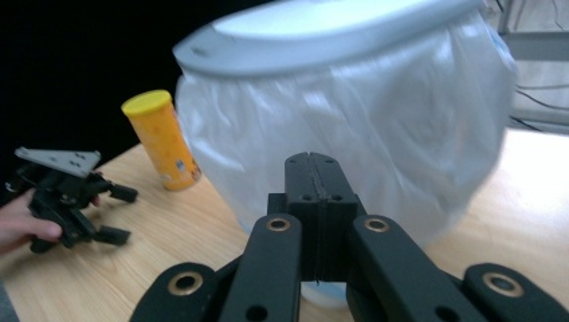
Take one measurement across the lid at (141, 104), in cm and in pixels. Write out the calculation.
Actual size ≈ 7.0 cm
Edge pixels: (122, 111), (169, 95)
Apparent size = √((169 − 122)² + (111 − 95)²) = 50 px
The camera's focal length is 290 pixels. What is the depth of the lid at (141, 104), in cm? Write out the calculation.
Distance from the camera = focal length × actual size / apparent size = 290 × 7.0 / 50 = 40.6 cm
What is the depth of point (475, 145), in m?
0.183
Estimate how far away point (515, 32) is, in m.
1.450
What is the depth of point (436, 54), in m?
0.151
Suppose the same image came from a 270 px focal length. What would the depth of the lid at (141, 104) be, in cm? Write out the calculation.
Distance from the camera = focal length × actual size / apparent size = 270 × 7.0 / 50 = 37.8 cm
